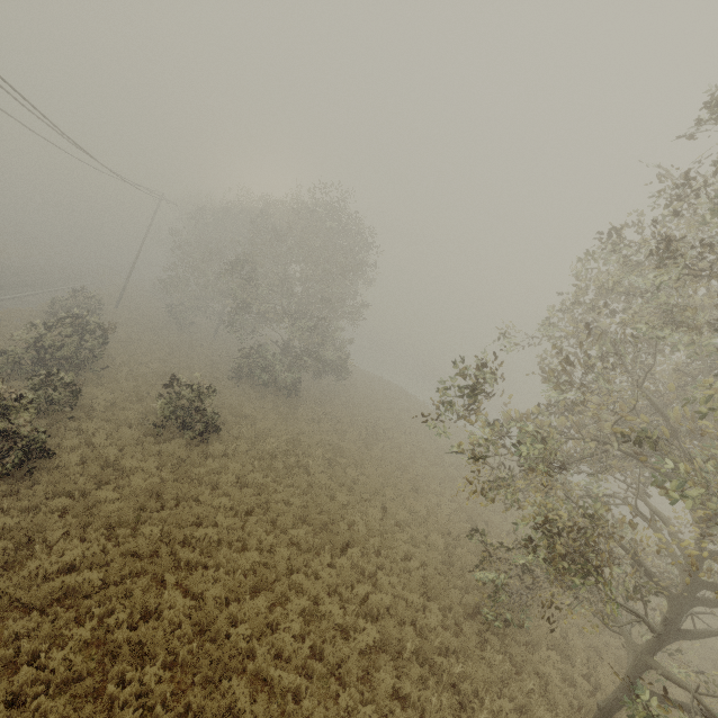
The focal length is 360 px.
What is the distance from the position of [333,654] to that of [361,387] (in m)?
29.9

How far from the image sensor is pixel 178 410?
49.7 ft

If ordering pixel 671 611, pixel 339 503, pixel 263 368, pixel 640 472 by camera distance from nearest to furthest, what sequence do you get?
pixel 671 611 → pixel 640 472 → pixel 339 503 → pixel 263 368

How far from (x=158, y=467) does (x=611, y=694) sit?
14.8 metres

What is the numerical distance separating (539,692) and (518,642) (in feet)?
7.23

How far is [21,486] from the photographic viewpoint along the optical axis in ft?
34.2

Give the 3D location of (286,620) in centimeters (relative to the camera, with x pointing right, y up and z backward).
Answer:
(-180, -652, -897)

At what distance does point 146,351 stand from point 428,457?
20430 mm

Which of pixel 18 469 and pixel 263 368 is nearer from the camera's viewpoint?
pixel 18 469

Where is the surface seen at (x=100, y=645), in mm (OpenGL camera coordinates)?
(-5283, -5866, -7370)

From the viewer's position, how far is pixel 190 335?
34.9 m

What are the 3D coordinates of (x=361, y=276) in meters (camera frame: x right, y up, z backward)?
(0.21, 5.93, -25.86)

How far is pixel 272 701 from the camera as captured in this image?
7.38 metres

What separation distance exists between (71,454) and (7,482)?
5.32 feet

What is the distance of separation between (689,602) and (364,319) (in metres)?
25.7

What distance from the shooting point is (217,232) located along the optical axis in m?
33.8

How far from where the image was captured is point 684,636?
7950mm

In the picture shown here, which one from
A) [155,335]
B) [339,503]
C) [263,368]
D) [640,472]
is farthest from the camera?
[155,335]

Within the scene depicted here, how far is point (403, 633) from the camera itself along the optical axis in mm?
9558

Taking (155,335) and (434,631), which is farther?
(155,335)

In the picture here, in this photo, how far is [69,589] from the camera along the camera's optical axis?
812cm
